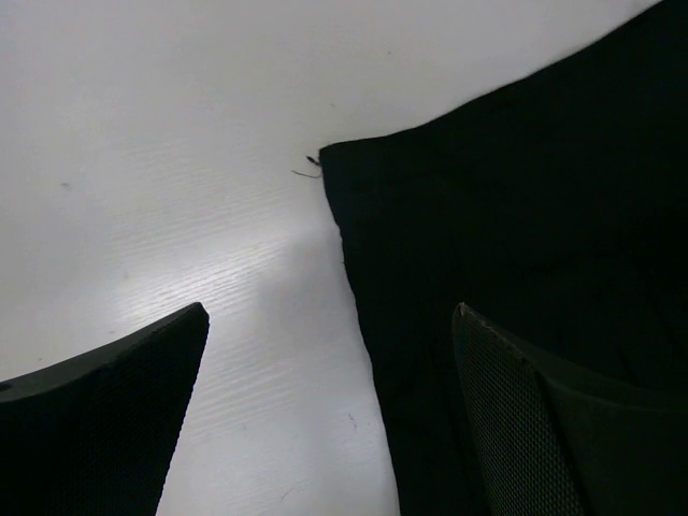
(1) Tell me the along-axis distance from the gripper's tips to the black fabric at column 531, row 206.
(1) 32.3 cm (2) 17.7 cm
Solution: 2
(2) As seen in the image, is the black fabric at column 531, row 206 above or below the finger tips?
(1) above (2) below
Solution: 1
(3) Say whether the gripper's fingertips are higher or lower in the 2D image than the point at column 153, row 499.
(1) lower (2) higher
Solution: 2
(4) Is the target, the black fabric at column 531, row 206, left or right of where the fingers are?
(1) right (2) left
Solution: 1
